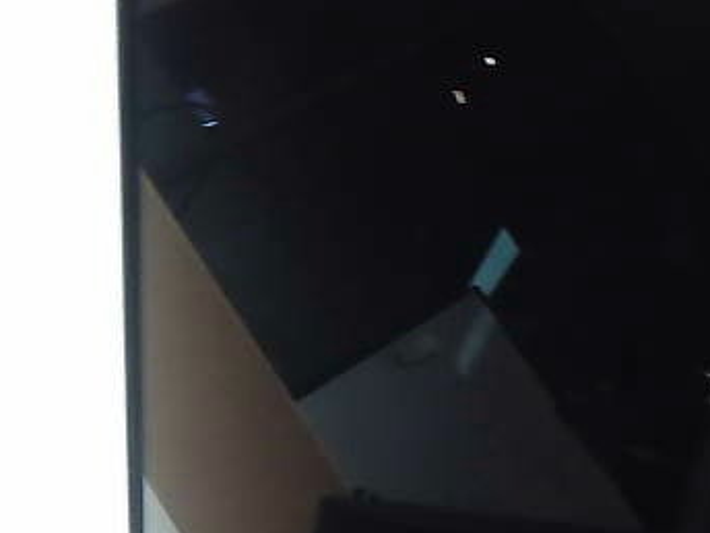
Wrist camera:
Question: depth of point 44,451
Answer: 23.5 centimeters.

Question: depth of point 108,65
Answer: 26.9 centimeters.

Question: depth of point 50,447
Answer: 23.3 centimeters.

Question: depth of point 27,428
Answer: 24.6 centimeters.

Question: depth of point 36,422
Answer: 24.3 centimeters.

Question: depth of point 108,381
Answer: 22.0 centimeters.

